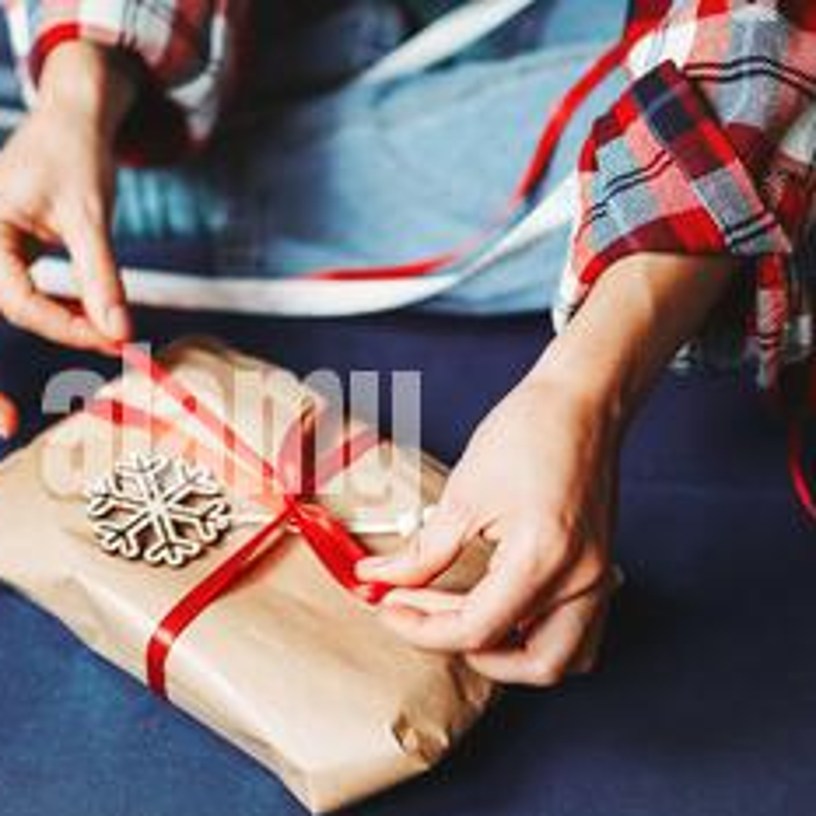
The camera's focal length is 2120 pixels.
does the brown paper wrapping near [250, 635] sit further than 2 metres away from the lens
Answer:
No.
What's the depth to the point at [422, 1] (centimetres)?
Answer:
126.7 centimetres.
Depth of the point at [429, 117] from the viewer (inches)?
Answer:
48.4 inches.
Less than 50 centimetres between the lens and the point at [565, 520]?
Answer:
No.
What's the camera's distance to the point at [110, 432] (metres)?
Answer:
1.058 metres.
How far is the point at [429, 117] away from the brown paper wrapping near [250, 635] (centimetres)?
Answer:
39.4 centimetres.
